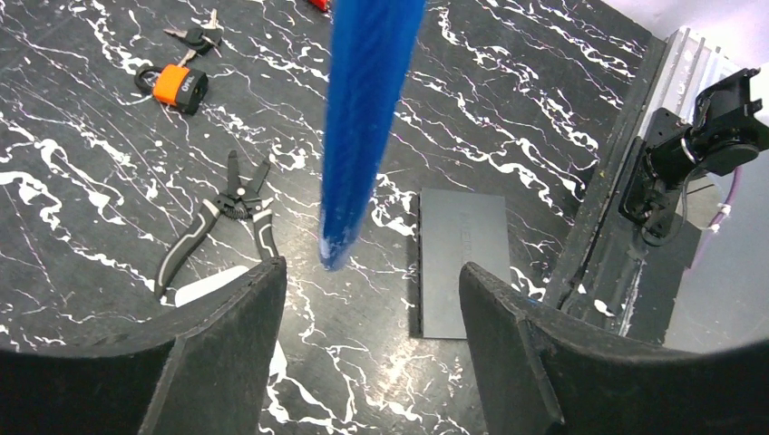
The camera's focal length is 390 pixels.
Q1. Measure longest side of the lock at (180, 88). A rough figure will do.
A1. 3 inches.

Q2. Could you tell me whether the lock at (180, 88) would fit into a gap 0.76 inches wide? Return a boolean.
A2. False

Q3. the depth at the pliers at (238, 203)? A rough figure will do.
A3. 16 inches.

